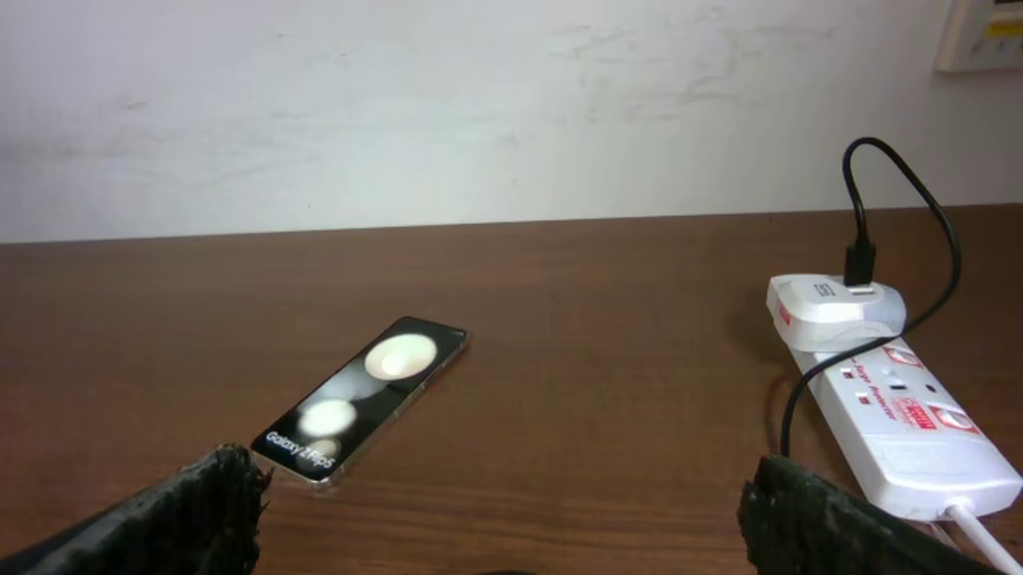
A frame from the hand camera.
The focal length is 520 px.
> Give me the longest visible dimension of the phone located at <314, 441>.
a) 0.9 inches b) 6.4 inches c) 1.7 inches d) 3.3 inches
b
